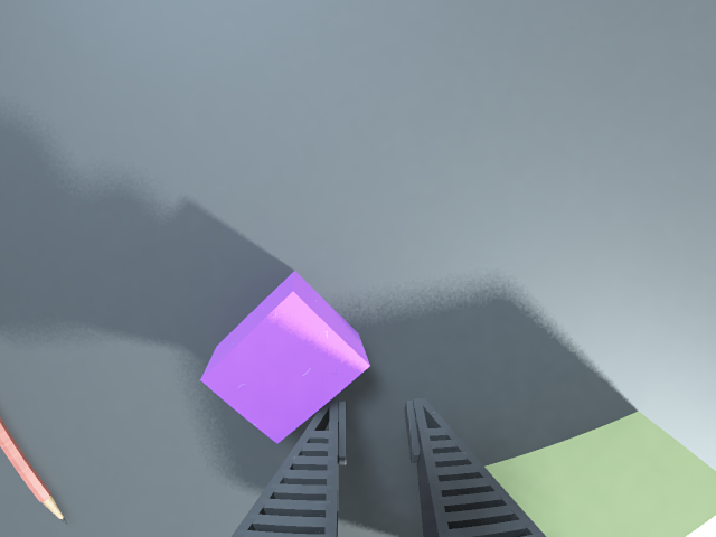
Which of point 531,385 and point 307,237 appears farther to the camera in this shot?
point 531,385

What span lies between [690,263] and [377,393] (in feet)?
0.554

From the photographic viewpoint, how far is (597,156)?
0.474 ft

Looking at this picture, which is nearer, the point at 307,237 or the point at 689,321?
the point at 307,237

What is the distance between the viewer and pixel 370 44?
12.6 cm

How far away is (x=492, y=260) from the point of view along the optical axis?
14.7cm

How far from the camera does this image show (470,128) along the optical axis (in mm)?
136

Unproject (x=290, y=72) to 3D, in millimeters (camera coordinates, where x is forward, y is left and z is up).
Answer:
(125, 22, 64)

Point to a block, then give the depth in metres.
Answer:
(285, 359), 0.117 metres

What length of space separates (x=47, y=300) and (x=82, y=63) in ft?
0.295

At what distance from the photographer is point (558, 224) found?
5.83 inches

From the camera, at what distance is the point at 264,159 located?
13.0 cm

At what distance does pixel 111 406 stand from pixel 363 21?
0.568 feet

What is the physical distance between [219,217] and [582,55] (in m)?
0.152

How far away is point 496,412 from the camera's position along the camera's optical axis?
16.3 centimetres

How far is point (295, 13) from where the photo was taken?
0.395ft

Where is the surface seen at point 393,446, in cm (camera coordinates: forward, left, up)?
(15.9, -1.5, -7.3)
